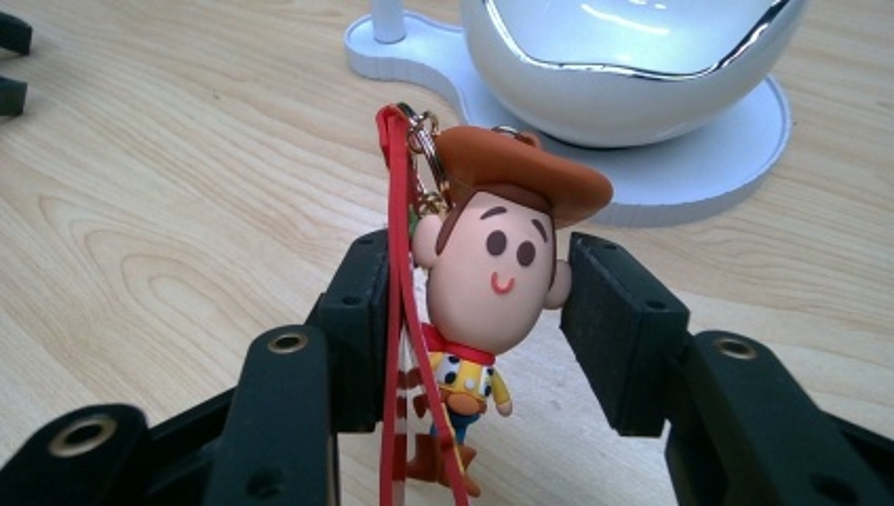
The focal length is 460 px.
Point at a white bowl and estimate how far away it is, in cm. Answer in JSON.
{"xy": [616, 72], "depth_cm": 16.0}
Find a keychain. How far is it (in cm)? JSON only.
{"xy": [517, 192], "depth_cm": 8.8}
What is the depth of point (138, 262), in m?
0.211
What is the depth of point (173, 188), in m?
0.239
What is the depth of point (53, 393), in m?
0.176
